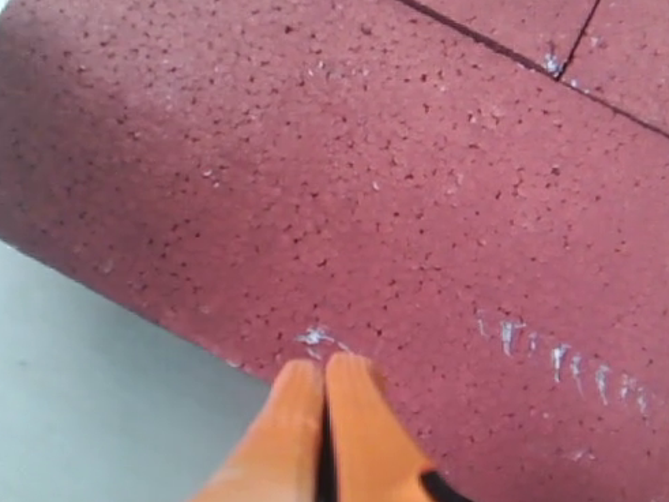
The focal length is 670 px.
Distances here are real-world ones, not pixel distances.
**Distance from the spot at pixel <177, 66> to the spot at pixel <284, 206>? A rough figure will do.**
About 5 cm

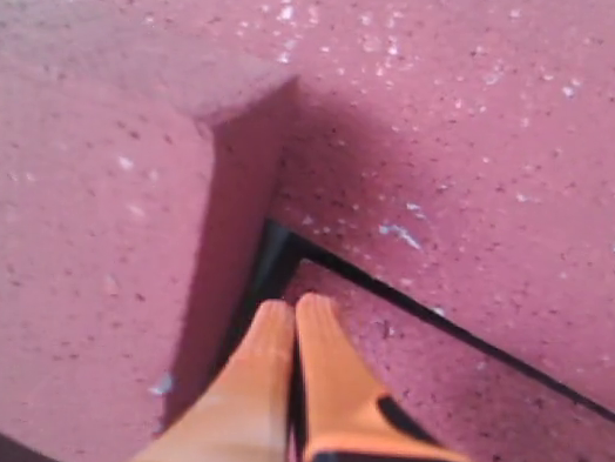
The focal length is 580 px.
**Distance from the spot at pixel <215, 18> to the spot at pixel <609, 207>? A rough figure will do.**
About 13 cm

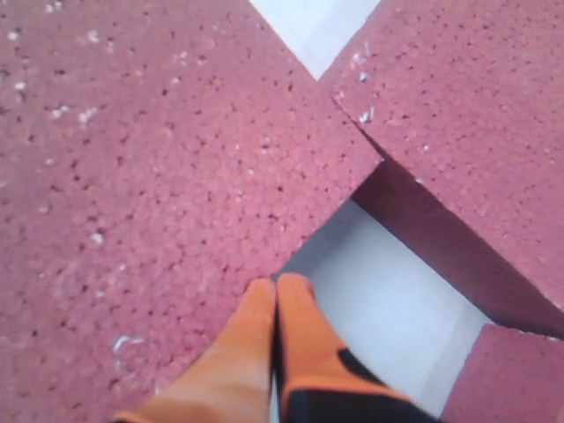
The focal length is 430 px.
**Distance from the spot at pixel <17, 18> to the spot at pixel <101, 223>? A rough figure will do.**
About 5 cm

